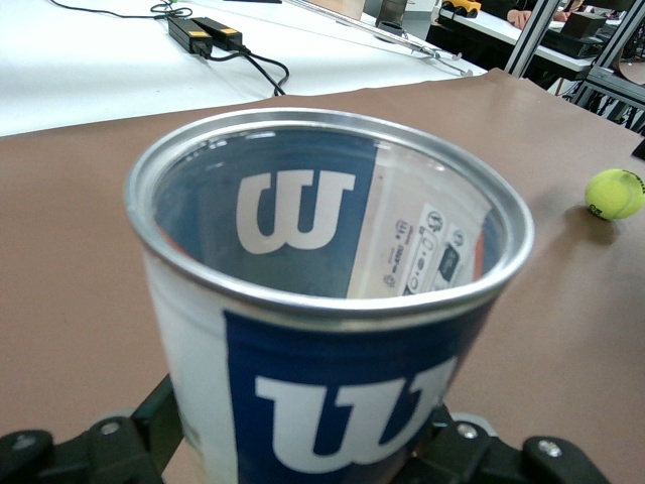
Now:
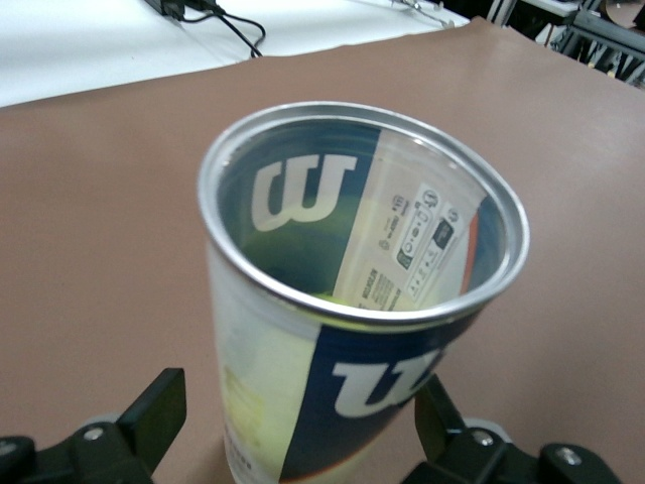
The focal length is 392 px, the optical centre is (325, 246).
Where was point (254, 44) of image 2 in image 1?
[278, 83]
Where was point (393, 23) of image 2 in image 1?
[413, 70]
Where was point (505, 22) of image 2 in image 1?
[522, 74]
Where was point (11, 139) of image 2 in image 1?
[30, 165]
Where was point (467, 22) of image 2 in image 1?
[484, 72]
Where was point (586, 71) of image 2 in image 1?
[604, 123]
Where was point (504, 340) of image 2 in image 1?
[540, 407]
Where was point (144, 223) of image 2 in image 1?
hidden
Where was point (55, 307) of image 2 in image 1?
[54, 346]
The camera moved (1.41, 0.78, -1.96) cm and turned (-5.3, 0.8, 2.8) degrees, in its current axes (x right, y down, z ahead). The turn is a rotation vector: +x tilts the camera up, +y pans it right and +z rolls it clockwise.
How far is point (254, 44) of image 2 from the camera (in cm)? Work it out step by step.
In image 1: (278, 83)
Lens distortion: small
Corrected for the turn = (278, 83) rotated by (5.3, -0.8, -2.8) degrees = (261, 41)
Shift in x = 261 - 254 = 7 px, too small to triangulate
Estimated depth ~ 66.6 cm
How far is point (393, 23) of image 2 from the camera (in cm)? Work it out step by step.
In image 1: (413, 70)
Lens distortion: small
Corrected for the turn = (413, 70) rotated by (5.3, -0.8, -2.8) degrees = (401, 21)
Shift in x = 401 - 393 = 8 px, too small to triangulate
Estimated depth ~ 89.4 cm
